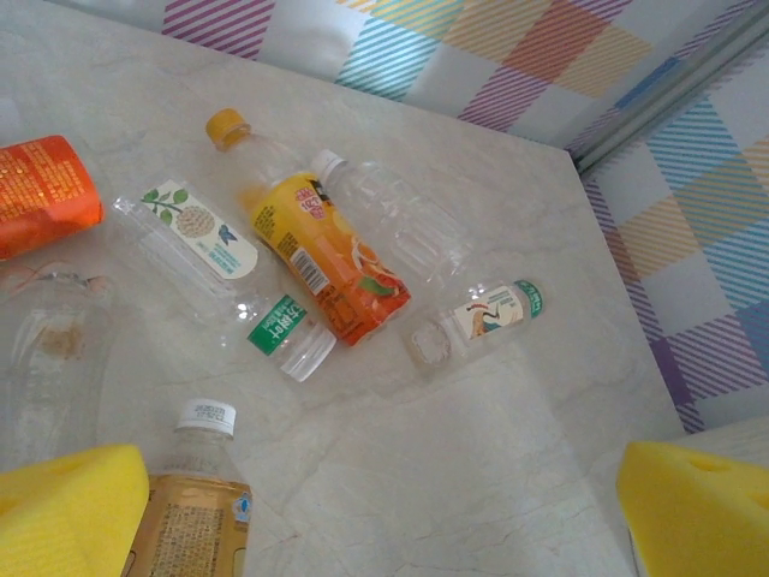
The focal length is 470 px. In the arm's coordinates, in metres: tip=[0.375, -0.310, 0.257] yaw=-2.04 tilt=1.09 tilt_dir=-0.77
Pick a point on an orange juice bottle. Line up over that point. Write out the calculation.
Orange juice bottle: pixel (358, 293)
Going straight down, the gripper lands at: (197, 534)
Offset right in the picture ≈ 0.080 m
Offset up in the picture ≈ 0.154 m
Picture right, in the arm's axes = (cos(yaw), sin(yaw)) = (cos(-2.04), sin(-2.04)) = (-0.452, -0.892)
Picture up, in the arm's axes = (-sin(yaw), cos(yaw)) = (0.892, -0.452)
Move = offset right · picture right + offset up · picture up = 0.080 · (-0.452, -0.892) + 0.154 · (0.892, -0.452) = (0.101, -0.141) m
New position = tip + move = (0.375, -0.310) + (0.101, -0.141) = (0.476, -0.451) m
Length of the move = √(0.101² + (-0.141)²) = 0.173 m
Already lined up (within 0.02 m)? 0.173 ≥ 0.02, so no
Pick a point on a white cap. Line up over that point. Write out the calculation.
White cap: pixel (201, 414)
Going straight down, the gripper lands at: (197, 534)
Offset right in the picture ≈ -0.006 m
Offset up in the picture ≈ 0.060 m
Picture right, in the arm's axes = (cos(yaw), sin(yaw)) = (cos(-2.04), sin(-2.04)) = (-0.452, -0.892)
Picture up, in the arm's axes = (-sin(yaw), cos(yaw)) = (0.892, -0.452)
Move = offset right · picture right + offset up · picture up = -0.006 · (-0.452, -0.892) + 0.060 · (0.892, -0.452) = (0.056, -0.022) m
New position = tip + move = (0.375, -0.310) + (0.056, -0.022) = (0.431, -0.332) m
Length of the move = √(0.056² + (-0.022)²) = 0.060 m
Already lined up (within 0.02 m)? 0.060 ≥ 0.02, so no
